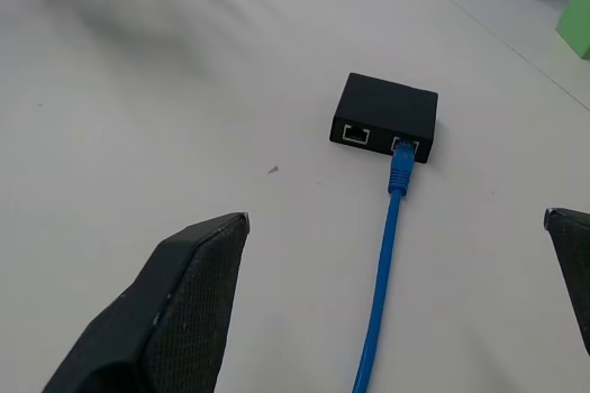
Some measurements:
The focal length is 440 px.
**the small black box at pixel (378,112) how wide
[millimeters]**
About 54 mm.

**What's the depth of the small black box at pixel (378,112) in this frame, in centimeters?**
Its depth is about 24.3 cm.

